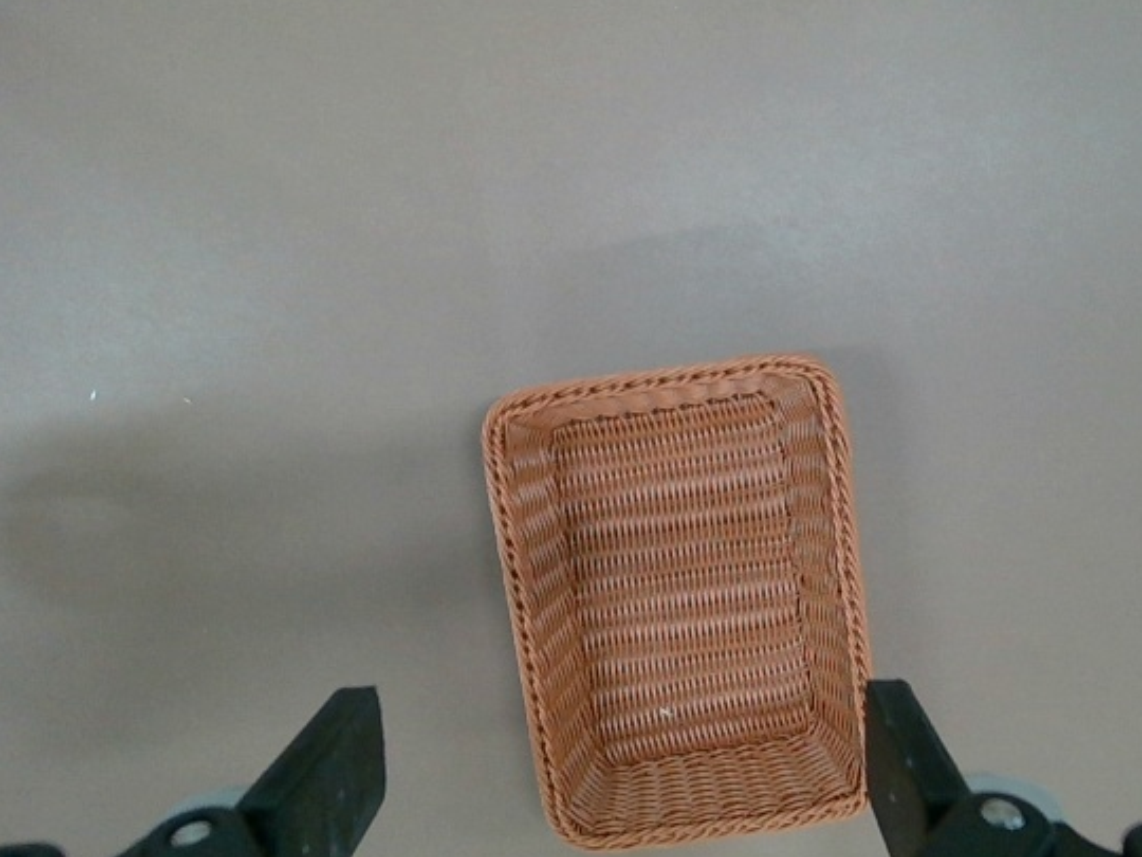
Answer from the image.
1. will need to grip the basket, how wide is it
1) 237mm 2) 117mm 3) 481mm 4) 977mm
1) 237mm
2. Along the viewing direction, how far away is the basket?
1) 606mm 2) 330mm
1) 606mm
